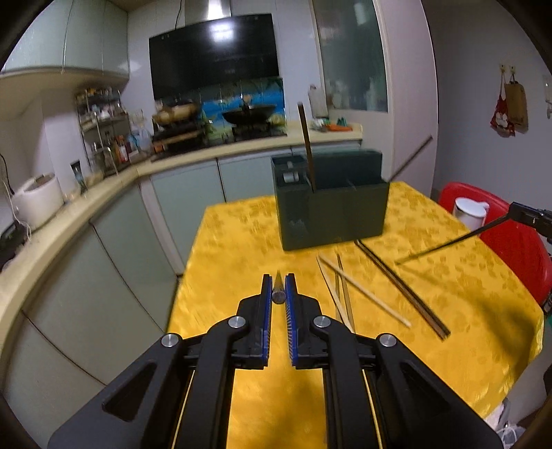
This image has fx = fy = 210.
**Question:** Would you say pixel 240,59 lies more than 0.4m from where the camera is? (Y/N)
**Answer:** Y

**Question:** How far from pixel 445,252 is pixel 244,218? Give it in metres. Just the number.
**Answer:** 0.470

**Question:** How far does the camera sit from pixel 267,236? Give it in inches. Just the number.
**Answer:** 17.7

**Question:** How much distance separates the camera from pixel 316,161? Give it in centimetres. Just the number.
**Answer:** 34.7

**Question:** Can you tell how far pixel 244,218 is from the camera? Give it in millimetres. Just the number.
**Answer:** 528

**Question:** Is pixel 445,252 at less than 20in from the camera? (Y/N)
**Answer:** Y

